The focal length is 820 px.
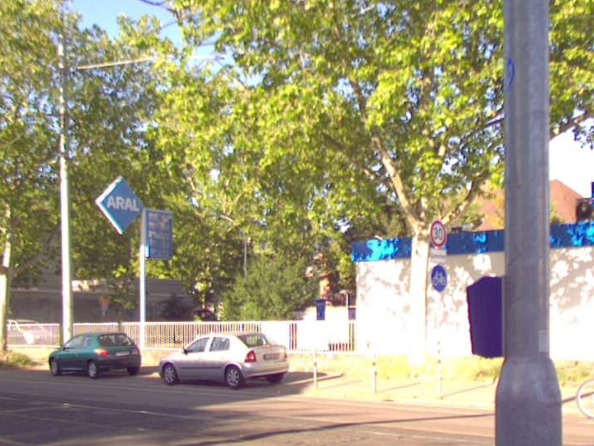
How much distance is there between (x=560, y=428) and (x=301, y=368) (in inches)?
548

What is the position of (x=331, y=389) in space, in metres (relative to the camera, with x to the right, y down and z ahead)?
(0.86, 4.01, 20.11)

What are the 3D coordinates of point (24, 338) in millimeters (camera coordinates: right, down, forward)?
(-12052, 4973, 36234)

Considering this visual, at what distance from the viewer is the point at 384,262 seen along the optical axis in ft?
92.6

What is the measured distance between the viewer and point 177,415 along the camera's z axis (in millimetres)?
12692

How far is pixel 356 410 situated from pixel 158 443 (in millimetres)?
5920

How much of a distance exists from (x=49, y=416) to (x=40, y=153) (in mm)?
26830

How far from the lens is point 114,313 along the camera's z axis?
5412cm

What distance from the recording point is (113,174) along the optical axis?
35.3 m

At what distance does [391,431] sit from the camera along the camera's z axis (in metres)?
10.5

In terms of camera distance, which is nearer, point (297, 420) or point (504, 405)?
point (297, 420)

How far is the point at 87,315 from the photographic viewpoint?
5258 cm

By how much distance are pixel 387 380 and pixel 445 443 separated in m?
11.9

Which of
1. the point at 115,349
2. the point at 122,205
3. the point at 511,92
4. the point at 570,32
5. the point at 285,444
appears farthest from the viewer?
the point at 122,205

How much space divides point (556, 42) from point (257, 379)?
19526 mm

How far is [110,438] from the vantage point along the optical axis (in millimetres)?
9873

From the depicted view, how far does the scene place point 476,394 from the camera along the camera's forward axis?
17648 mm

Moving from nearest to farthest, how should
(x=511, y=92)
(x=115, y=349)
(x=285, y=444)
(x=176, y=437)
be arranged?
(x=511, y=92) < (x=285, y=444) < (x=176, y=437) < (x=115, y=349)

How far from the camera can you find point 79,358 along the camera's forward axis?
26215 millimetres

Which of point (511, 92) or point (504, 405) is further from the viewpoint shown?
point (504, 405)

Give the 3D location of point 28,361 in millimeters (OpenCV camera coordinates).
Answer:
(-10260, 5147, 31213)

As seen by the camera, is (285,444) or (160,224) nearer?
(285,444)

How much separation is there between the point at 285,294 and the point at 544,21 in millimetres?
29500
